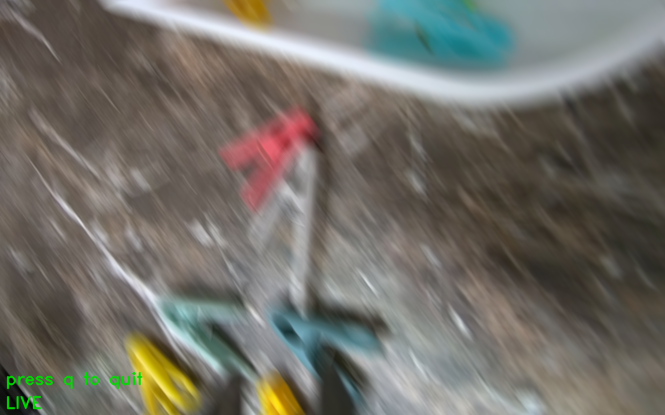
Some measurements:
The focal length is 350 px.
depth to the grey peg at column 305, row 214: 17.0 centimetres.
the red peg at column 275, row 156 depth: 17.5 centimetres.
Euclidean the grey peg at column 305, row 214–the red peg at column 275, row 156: 3.2 centimetres.
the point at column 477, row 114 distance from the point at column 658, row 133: 5.6 centimetres.
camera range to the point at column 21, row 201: 27.7 centimetres.
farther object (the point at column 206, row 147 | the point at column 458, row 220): The point at column 206, row 147.
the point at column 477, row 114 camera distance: 15.6 centimetres.
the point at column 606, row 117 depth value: 14.3 centimetres.
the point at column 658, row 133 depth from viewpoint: 13.9 centimetres.
